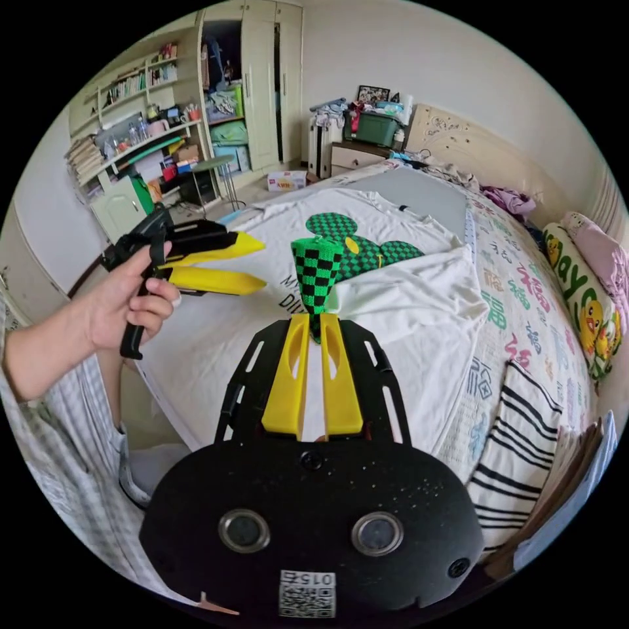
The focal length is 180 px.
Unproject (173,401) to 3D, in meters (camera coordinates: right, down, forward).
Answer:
(-0.204, 0.118, 0.201)

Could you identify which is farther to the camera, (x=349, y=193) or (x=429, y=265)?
(x=349, y=193)

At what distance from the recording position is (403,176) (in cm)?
79.9

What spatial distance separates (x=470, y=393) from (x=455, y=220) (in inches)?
25.84

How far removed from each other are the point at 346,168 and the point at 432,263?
164.9cm

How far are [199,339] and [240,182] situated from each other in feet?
7.67

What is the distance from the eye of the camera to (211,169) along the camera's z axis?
1321mm

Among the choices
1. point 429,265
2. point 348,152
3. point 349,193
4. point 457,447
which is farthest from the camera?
point 348,152

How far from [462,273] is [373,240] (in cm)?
24.0

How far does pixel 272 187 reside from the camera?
1.64 meters

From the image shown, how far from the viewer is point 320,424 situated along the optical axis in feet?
0.67

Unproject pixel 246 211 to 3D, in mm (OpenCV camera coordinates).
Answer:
(-218, -334, 501)

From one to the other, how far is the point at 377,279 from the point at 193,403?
1.186ft

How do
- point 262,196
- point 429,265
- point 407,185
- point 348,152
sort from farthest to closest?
1. point 262,196
2. point 348,152
3. point 407,185
4. point 429,265

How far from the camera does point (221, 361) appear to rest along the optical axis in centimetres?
23.8

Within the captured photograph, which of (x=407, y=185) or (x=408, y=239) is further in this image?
(x=407, y=185)

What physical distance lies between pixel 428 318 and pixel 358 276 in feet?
0.49

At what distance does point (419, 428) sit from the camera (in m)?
0.20

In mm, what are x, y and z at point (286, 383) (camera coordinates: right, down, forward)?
(-12, 27, 74)

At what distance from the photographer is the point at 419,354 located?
0.26m

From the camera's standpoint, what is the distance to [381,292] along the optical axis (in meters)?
0.31

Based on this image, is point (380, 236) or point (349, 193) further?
point (349, 193)

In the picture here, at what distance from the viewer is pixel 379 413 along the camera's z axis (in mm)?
62
